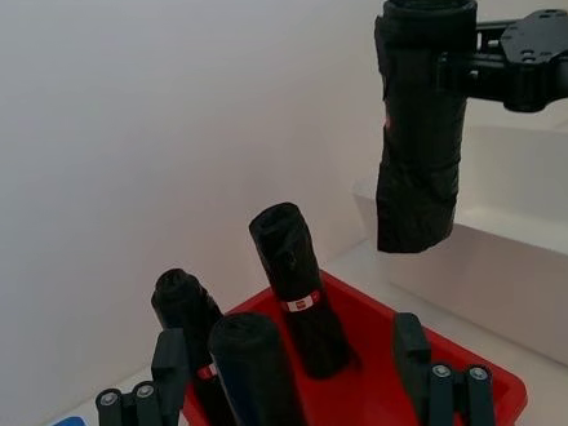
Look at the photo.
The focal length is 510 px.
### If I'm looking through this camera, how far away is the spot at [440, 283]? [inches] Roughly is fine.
About 19 in.

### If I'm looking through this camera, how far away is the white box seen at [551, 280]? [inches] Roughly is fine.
About 15 in.

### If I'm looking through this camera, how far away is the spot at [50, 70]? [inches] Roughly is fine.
About 17 in.

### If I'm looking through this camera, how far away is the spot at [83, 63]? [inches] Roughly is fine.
About 17 in.

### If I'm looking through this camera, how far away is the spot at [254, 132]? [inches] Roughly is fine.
About 22 in.

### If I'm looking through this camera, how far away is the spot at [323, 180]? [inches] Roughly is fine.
About 24 in.

